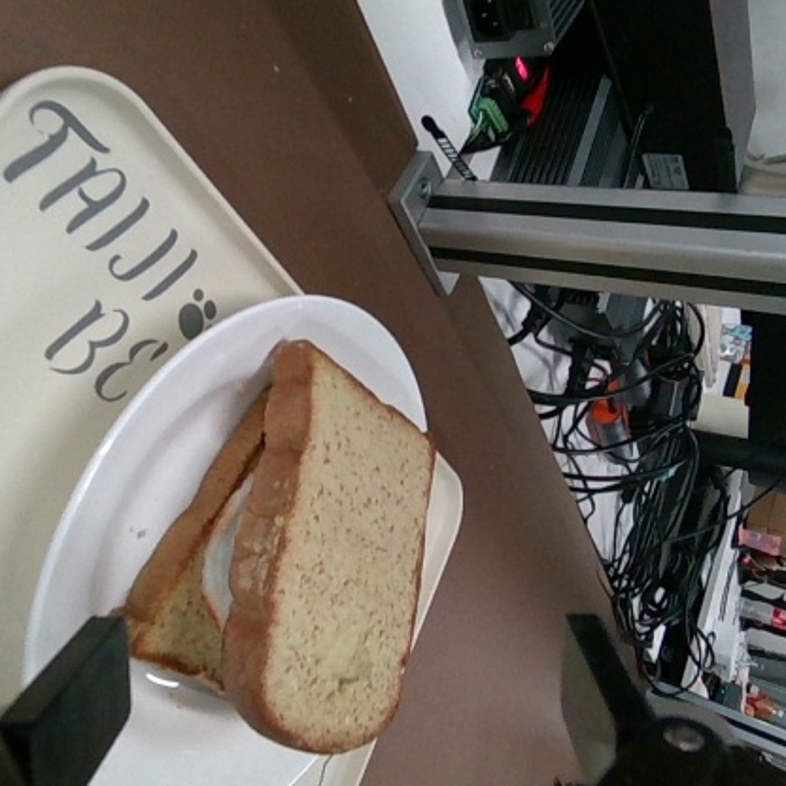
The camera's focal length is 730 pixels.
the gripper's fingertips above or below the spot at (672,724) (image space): above
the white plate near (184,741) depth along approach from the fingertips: 0.141 m
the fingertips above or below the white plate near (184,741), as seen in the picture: above
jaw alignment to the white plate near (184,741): 0.081 m left / 0.120 m down
